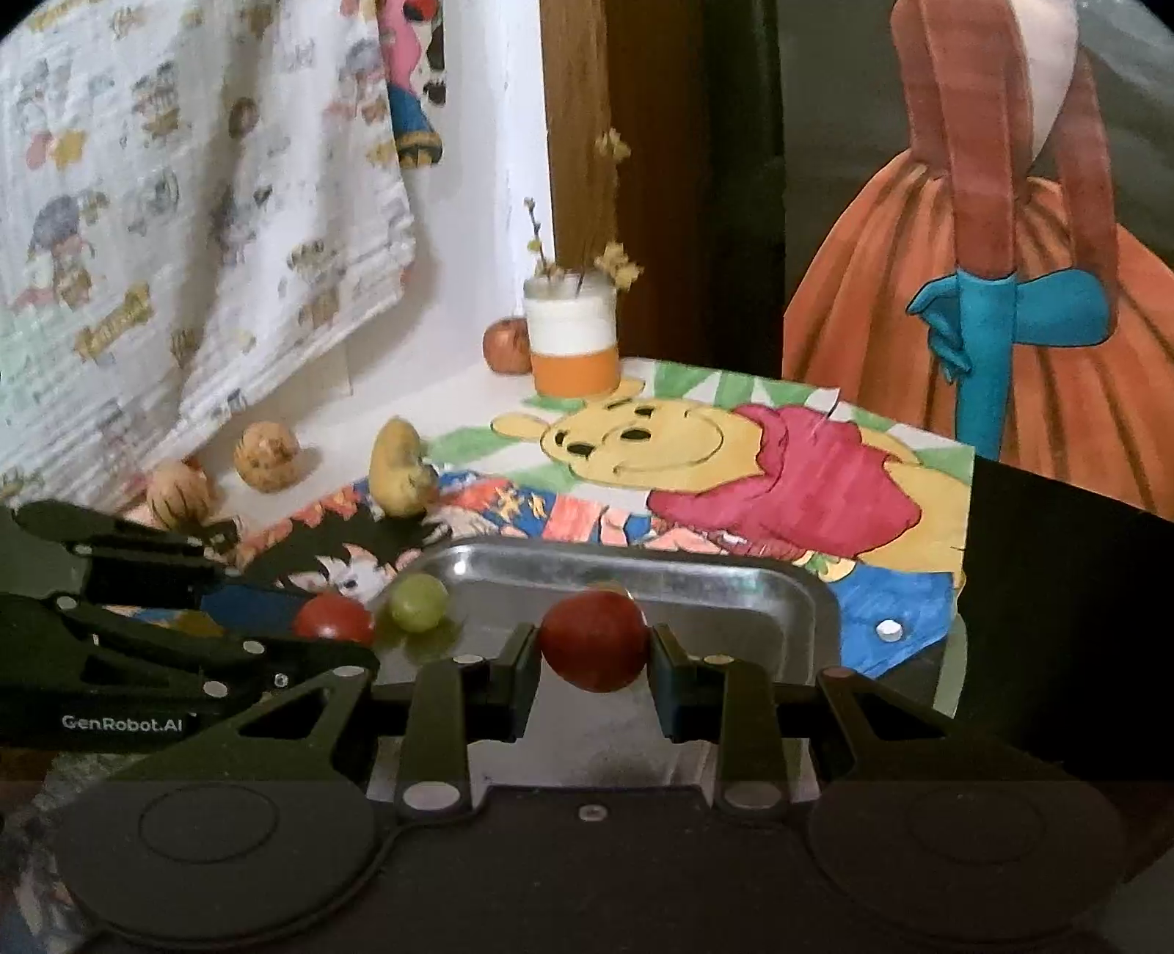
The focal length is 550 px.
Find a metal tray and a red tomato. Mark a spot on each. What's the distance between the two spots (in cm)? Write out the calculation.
Metal tray: at (768, 614), depth ≈ 21.9 cm
Red tomato: at (593, 637), depth ≈ 12.8 cm
Gap in the image plane ≈ 7.5 cm
Depth gap = 21.9 − 12.8 = 9.1 cm
Straight-line distance = √(gap in the image plane² + depth gap²) = √(7.5² + 9.1²) = 11.8 cm
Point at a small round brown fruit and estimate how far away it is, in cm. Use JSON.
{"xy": [507, 339], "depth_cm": 53.0}
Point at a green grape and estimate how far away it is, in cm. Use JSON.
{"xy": [417, 604], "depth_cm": 23.2}
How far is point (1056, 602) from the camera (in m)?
0.533
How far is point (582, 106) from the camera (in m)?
0.435
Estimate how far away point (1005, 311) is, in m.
0.451
